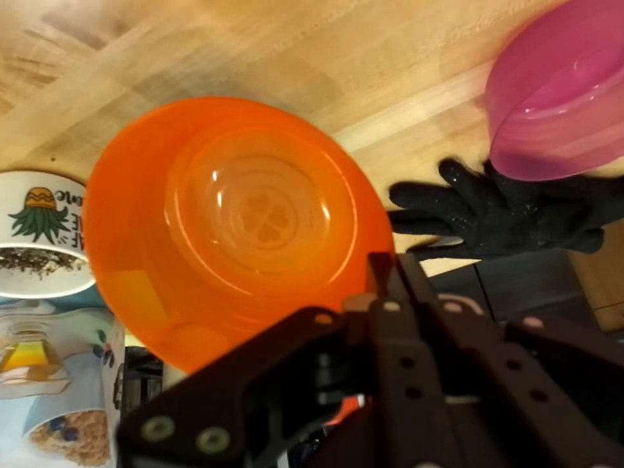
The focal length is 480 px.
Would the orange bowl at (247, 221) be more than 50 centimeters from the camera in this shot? no
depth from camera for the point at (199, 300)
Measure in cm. 20.8
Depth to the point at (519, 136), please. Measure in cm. 31.5
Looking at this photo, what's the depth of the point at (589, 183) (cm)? 40.0
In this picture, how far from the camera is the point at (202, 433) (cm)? 8.3
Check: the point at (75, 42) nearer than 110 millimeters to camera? no
